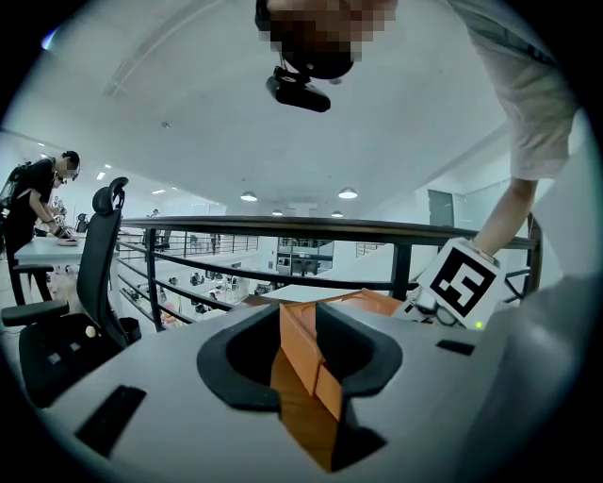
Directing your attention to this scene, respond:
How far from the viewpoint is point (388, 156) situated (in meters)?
2.804

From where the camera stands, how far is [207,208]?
441.4 centimetres

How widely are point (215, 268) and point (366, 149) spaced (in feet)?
11.826

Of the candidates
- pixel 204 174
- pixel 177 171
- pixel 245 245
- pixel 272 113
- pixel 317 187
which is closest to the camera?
pixel 272 113

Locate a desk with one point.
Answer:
[47,251]

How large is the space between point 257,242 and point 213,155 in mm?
4248

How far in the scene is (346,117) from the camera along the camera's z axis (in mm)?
2023

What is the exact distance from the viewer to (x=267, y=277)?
53.4 centimetres

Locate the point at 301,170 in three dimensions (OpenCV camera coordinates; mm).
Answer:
(18, -1964, 3756)

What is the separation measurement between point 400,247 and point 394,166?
11.443ft

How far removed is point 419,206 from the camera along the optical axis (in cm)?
245.3

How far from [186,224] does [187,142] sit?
3251mm

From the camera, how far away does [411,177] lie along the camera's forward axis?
2360mm

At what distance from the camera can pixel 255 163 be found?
3441 mm

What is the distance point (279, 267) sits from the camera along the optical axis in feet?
22.012

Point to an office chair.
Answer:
(99, 273)

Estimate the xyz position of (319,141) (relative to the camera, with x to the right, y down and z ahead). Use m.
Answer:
(0.398, -2.127, 2.674)

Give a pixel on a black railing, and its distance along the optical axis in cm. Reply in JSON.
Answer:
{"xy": [284, 227], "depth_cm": 46.9}

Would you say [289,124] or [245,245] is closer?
[289,124]

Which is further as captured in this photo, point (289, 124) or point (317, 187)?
point (317, 187)
